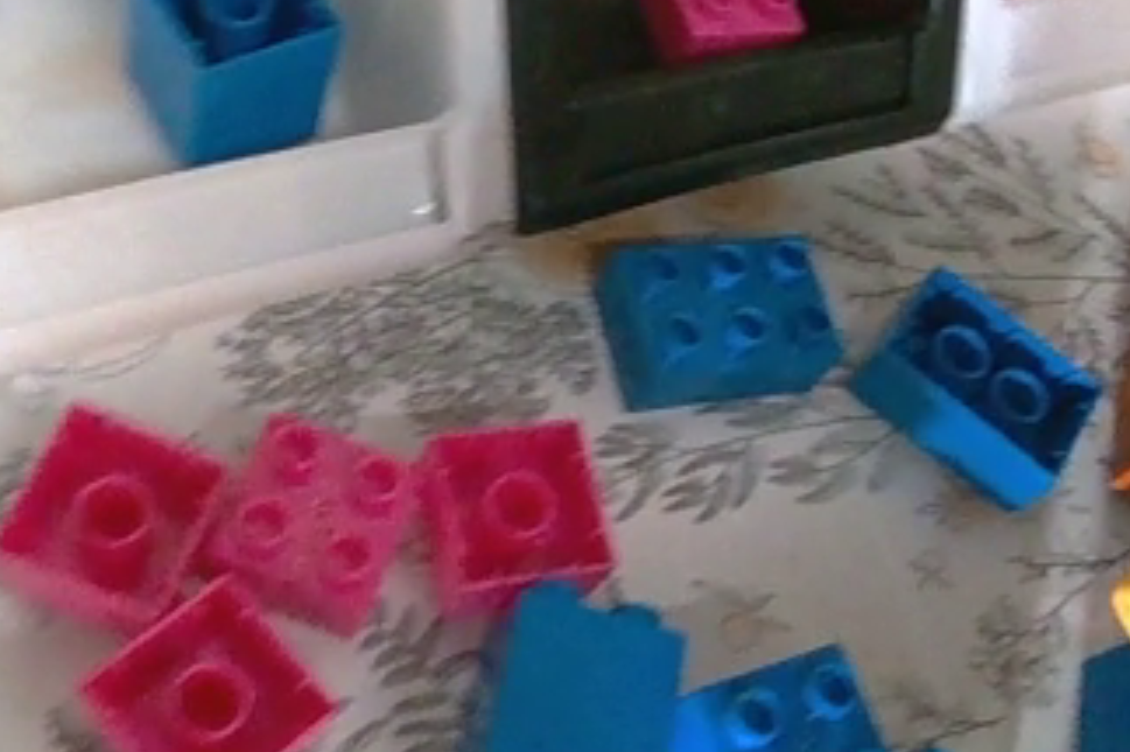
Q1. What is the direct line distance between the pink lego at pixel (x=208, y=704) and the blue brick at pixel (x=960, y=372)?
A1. 0.176 m

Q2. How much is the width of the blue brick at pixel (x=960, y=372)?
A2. 0.048 m

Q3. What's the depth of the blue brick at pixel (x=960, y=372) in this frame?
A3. 0.304 m

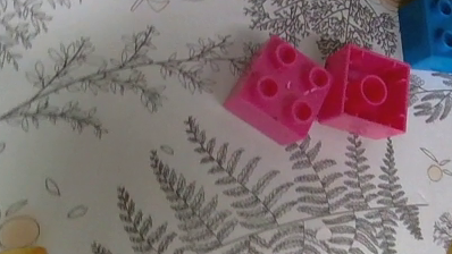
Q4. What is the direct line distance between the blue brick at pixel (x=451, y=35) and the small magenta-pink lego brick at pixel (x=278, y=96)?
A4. 0.096 m

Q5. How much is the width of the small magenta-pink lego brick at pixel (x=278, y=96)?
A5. 0.032 m

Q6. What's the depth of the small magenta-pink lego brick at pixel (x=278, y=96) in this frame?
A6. 0.171 m

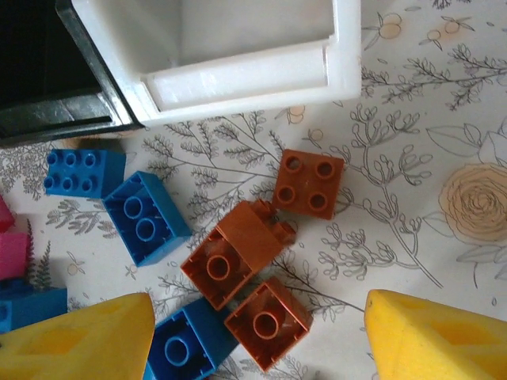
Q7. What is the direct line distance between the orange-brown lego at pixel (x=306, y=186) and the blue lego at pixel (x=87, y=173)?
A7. 0.142 m

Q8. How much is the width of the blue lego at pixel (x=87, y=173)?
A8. 0.031 m

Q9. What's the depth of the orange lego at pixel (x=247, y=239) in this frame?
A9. 0.150 m

